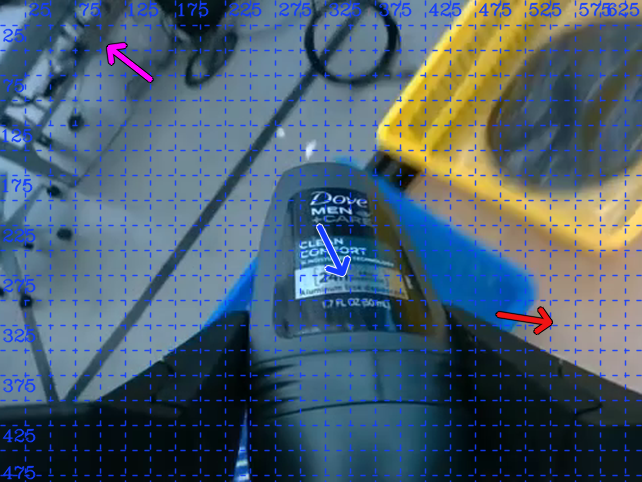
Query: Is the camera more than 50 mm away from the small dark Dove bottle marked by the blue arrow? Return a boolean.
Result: True
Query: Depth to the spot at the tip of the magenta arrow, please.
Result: About 2601 mm from the camera.
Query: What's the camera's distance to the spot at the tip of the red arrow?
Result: It's about 200 mm away.
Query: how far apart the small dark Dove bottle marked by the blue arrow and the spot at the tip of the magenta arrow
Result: 3062 mm
